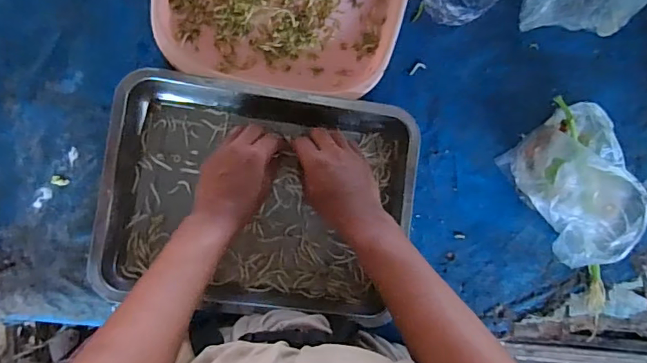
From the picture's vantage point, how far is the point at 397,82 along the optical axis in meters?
0.63

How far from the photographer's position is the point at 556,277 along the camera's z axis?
0.64 m

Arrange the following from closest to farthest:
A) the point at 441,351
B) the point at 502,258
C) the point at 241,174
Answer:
the point at 441,351 < the point at 241,174 < the point at 502,258

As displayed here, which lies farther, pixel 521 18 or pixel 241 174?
pixel 521 18

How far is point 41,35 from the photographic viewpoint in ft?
1.87

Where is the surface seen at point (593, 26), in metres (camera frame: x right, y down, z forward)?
(0.351, -0.203, 0.635)

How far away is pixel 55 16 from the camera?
0.57 meters

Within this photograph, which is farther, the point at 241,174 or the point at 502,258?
the point at 502,258

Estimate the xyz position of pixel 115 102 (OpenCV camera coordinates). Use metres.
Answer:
(-0.226, -0.086, 0.530)

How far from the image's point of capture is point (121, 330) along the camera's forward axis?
0.40 metres

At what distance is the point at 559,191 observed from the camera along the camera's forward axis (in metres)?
0.57

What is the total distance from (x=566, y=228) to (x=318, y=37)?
38.2 cm

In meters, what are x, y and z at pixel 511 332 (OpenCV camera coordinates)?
(0.238, 0.191, 0.617)

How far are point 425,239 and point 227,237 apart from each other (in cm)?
26.0

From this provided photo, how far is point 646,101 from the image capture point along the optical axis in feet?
2.20

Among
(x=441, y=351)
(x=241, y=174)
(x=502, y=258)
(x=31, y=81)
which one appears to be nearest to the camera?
(x=441, y=351)

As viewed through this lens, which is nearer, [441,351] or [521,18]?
[441,351]

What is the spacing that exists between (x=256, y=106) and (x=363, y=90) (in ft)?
0.42

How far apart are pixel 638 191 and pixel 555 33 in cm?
24.6

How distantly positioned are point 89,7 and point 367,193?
40.3 cm

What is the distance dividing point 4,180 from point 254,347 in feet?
1.21

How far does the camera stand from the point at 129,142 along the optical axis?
1.796ft

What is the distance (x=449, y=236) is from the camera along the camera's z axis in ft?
2.04
